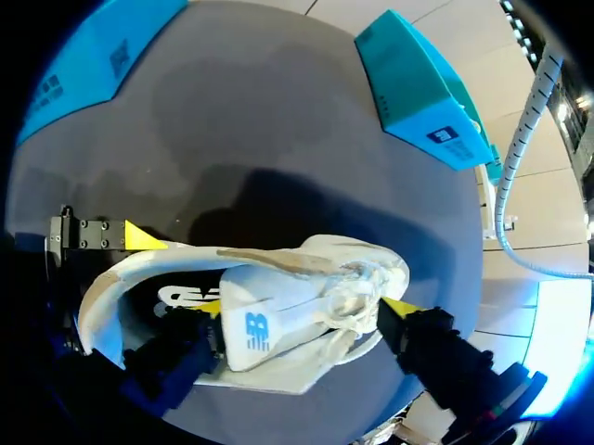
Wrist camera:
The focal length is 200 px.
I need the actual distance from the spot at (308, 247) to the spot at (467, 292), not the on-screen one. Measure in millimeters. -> 614 mm
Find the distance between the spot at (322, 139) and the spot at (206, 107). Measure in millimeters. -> 146 mm
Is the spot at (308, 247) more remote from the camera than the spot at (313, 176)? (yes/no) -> no
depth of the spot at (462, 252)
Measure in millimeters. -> 429 mm
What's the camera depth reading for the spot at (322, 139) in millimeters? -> 227 mm
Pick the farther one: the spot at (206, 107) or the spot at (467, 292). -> the spot at (467, 292)
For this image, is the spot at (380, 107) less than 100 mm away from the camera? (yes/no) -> no
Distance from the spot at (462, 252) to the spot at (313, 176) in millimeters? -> 498 mm
